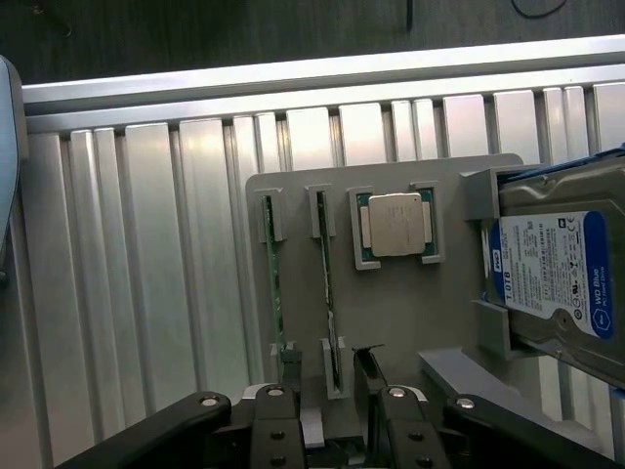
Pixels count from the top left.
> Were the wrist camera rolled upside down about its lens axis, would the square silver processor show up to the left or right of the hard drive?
right
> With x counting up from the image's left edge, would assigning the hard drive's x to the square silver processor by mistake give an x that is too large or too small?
too large
